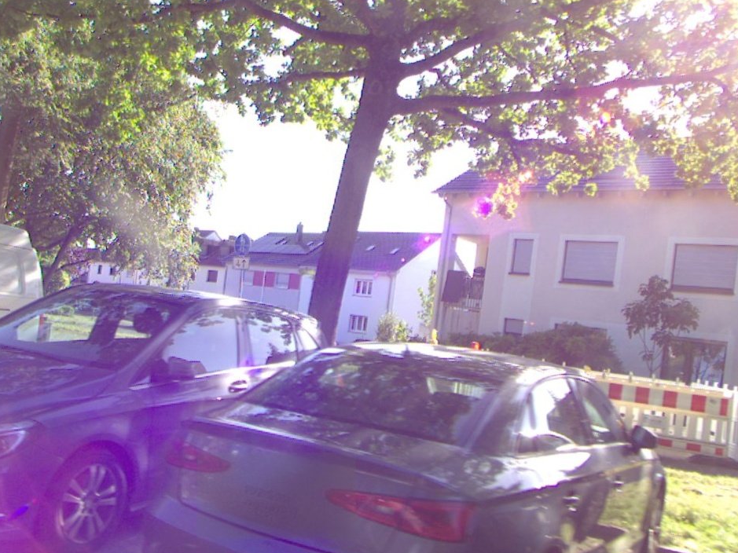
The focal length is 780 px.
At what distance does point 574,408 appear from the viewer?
416 cm

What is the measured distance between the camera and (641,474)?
4.73 metres

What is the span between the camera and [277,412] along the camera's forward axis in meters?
3.33

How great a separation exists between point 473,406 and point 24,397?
2.34 metres

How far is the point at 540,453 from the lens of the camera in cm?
346

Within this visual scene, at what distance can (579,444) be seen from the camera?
13.1 feet

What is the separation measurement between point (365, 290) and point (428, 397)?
55229 mm

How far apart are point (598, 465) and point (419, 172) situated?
1275 cm

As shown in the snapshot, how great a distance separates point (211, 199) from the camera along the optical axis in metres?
28.2

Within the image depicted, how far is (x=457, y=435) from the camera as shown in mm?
3165

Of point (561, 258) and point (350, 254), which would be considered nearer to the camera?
point (350, 254)

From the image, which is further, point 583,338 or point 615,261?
point 615,261

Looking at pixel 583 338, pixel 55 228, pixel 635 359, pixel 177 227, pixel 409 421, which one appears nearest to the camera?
pixel 409 421

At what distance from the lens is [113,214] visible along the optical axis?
95.2 feet

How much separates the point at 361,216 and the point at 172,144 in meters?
19.1

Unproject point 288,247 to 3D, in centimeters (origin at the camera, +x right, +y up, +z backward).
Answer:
(-699, 238, -6709)

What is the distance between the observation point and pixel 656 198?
26.3 m

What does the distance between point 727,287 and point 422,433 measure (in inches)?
952

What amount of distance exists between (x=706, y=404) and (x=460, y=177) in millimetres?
20891

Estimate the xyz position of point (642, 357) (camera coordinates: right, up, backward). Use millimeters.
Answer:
(8856, -2581, -25895)

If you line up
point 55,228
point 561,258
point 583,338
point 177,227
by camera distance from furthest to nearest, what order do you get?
point 55,228 > point 177,227 > point 561,258 > point 583,338

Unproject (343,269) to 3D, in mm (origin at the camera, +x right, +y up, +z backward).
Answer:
(-327, 89, -9845)

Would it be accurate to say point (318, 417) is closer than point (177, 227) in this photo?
Yes
